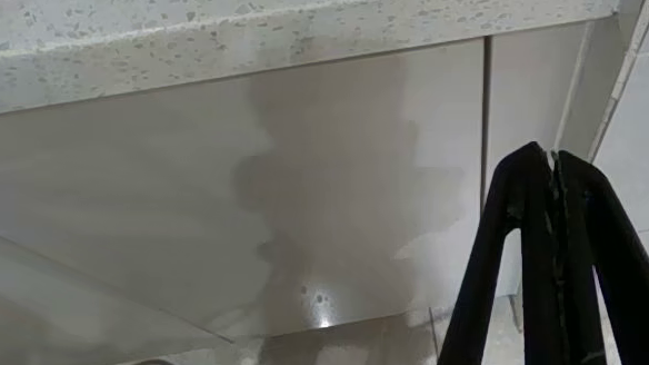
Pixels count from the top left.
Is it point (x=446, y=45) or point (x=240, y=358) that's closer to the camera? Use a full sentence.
Comparing point (x=446, y=45) and point (x=240, y=358), the smaller distance from the camera belongs to point (x=446, y=45).
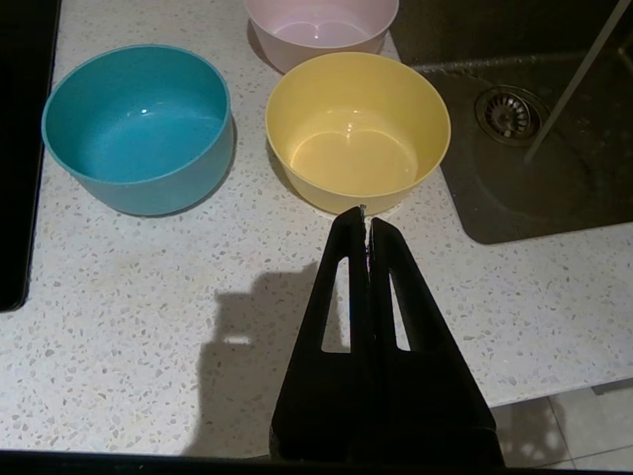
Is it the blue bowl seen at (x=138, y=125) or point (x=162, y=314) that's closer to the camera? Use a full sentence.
Comparing the blue bowl seen at (x=138, y=125) and point (x=162, y=314), the smaller distance from the camera belongs to point (x=162, y=314).
